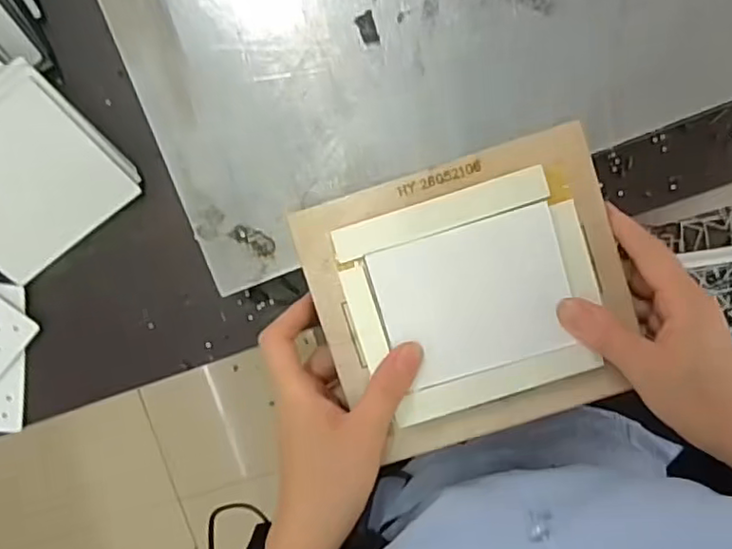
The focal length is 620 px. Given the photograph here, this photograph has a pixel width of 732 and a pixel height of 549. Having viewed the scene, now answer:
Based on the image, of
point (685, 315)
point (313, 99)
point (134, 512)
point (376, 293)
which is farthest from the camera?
point (134, 512)

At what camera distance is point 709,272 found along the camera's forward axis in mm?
1159

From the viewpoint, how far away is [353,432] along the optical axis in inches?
13.27

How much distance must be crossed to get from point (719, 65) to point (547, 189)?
5.15 inches

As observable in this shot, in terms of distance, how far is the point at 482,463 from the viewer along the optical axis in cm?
43.3

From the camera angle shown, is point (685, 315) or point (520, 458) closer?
point (685, 315)

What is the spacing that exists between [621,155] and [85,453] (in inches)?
57.06

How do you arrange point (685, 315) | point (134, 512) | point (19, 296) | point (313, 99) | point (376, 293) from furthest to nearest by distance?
point (134, 512), point (19, 296), point (313, 99), point (376, 293), point (685, 315)

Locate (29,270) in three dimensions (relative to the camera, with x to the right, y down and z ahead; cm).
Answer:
(-22.0, 0.2, 43.9)

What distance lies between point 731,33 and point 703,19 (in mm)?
18

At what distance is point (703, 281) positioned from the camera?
3.794ft

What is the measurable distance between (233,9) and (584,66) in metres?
0.210

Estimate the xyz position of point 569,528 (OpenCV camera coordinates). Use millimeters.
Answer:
(98, 123, 273)

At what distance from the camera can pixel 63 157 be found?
1.362ft

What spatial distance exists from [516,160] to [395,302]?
106 millimetres

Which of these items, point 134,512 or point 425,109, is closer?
point 425,109

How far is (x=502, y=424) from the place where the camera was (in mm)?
358

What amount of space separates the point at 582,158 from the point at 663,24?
0.096m

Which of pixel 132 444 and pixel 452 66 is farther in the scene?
pixel 132 444

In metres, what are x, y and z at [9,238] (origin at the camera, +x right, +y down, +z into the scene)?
(-0.226, -0.018, 0.430)

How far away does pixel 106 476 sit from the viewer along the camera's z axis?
58.51 inches

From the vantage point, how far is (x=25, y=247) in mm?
432

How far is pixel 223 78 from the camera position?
0.401 metres
